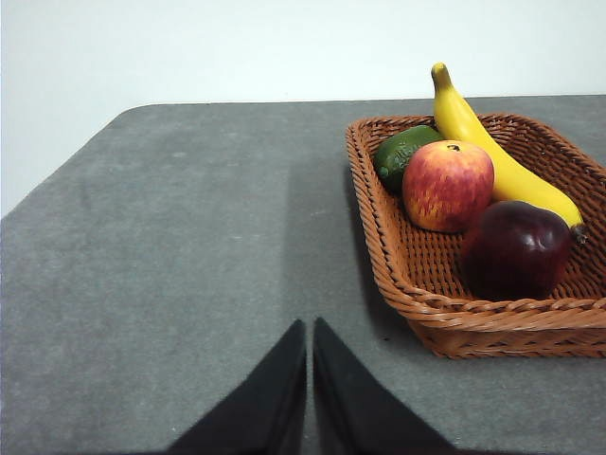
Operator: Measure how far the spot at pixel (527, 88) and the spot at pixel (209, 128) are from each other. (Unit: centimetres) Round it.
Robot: 52
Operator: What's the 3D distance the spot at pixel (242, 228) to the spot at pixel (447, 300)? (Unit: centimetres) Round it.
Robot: 22
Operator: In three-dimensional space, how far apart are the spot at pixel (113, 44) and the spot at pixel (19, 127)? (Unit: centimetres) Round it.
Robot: 22
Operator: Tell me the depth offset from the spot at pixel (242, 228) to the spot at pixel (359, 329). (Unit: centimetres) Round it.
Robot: -10
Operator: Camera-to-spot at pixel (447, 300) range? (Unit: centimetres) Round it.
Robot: 21
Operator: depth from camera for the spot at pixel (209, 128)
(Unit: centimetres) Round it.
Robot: 61
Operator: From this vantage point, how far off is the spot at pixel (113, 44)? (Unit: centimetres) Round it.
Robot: 65
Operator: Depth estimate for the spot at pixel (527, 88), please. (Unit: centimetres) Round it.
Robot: 71
